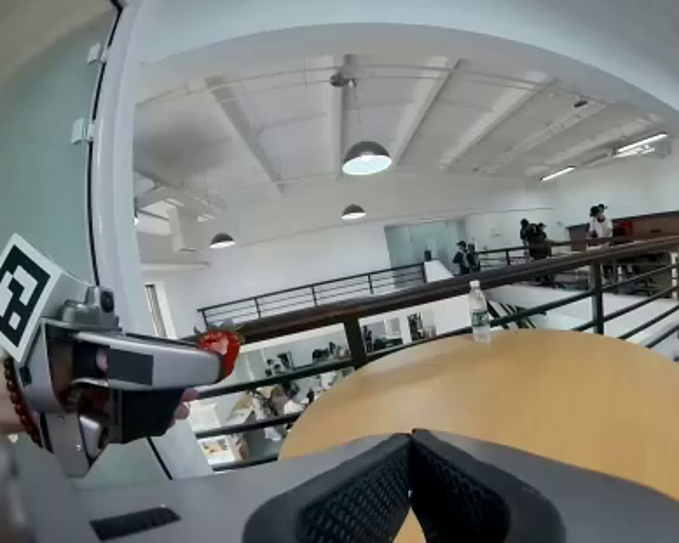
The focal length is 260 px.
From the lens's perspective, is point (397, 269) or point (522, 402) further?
point (397, 269)

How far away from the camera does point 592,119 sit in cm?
326.0

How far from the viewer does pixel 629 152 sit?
344.4 cm

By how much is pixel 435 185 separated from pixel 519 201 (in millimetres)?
2454

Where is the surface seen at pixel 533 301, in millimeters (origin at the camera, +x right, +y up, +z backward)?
(3417, -478, -3849)

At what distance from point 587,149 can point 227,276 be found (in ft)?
29.063

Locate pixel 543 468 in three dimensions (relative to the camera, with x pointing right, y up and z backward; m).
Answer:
(0.060, -0.062, -0.052)

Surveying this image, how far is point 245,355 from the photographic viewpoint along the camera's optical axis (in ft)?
19.102

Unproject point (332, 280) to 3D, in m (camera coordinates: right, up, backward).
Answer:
(-0.165, -0.196, -6.146)

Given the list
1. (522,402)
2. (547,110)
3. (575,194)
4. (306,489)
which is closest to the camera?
(306,489)

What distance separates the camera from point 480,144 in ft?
16.814

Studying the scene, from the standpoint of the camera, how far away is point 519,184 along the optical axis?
609.5 cm

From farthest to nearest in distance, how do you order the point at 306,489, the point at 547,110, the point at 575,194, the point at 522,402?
1. the point at 575,194
2. the point at 547,110
3. the point at 522,402
4. the point at 306,489

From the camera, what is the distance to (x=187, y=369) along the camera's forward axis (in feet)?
0.574

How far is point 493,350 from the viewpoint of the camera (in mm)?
698

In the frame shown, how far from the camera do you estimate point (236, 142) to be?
422.9 centimetres

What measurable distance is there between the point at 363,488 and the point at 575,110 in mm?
6046

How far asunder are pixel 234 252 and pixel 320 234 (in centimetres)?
204.0

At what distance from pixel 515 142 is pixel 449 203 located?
2167 mm

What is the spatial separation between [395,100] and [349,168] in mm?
2310

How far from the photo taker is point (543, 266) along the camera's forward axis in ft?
2.973

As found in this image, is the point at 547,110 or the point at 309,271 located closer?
the point at 547,110
